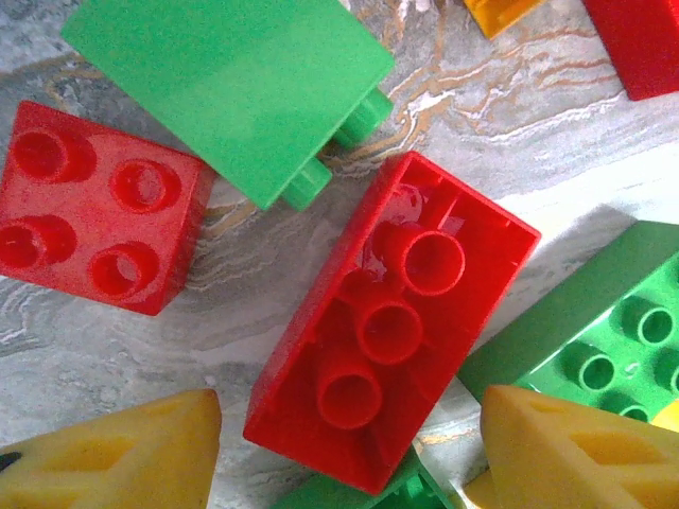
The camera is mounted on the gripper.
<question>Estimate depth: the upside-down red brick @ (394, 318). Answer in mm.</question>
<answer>89 millimeters.</answer>
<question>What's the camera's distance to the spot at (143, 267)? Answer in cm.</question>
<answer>7.5 centimeters.</answer>
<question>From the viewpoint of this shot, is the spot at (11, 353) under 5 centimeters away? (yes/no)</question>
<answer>No.</answer>
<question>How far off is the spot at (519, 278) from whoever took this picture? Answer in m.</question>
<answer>0.107 meters.</answer>
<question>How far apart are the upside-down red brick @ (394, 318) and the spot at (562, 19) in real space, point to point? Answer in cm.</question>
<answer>8.1 centimeters.</answer>
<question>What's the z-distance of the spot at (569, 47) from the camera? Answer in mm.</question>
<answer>98 millimeters.</answer>
